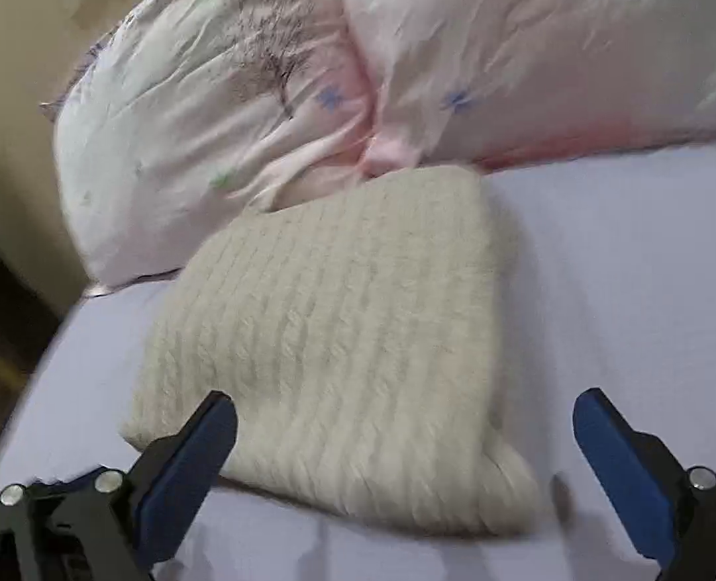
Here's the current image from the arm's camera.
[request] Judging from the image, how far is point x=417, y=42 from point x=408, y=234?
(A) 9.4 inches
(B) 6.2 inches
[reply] (B) 6.2 inches
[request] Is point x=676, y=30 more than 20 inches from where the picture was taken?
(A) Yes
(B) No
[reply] (B) No
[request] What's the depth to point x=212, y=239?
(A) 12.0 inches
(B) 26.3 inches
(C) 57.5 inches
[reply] (A) 12.0 inches
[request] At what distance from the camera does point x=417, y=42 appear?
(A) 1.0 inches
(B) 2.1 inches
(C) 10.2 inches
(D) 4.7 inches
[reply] (C) 10.2 inches
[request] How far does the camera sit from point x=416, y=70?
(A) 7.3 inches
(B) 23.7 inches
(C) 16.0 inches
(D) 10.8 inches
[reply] (D) 10.8 inches
